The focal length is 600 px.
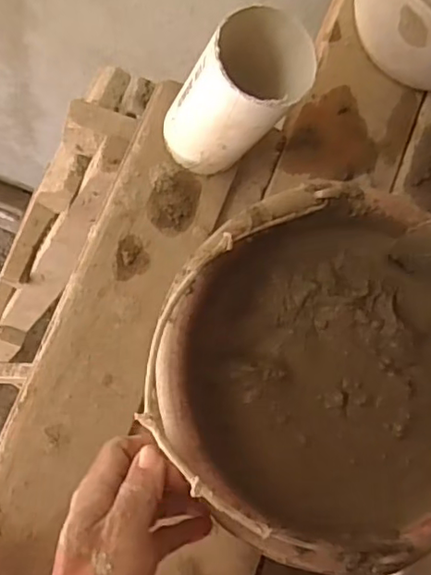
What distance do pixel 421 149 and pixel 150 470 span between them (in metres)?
0.453

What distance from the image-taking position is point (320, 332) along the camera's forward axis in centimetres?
42.7

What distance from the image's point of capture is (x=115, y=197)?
20.91 inches

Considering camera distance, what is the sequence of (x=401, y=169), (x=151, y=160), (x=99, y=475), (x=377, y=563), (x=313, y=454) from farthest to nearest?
(x=401, y=169), (x=151, y=160), (x=313, y=454), (x=377, y=563), (x=99, y=475)

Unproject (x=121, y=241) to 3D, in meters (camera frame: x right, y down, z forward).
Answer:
(-0.083, -0.040, 0.524)

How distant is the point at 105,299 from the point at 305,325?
18.1cm

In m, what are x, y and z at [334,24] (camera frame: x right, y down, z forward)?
(0.118, -0.264, 0.638)

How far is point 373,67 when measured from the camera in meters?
0.633

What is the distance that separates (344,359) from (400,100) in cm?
32.9

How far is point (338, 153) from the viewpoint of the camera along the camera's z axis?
60.1 cm

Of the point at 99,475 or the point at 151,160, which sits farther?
the point at 151,160

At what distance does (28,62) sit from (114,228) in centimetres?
117.6

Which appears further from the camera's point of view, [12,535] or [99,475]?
[12,535]

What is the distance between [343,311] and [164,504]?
0.182 metres

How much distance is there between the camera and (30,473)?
1.539 feet

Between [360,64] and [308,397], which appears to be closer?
[308,397]

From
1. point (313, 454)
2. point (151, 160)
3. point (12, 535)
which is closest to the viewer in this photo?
point (313, 454)

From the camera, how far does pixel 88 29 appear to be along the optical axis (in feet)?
4.267

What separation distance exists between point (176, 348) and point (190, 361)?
0.062m

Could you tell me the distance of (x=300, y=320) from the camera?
1.392 feet

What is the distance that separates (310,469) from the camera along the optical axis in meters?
0.405

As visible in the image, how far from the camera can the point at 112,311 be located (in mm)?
509

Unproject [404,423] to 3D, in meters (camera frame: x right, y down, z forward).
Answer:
(0.132, 0.096, 0.425)
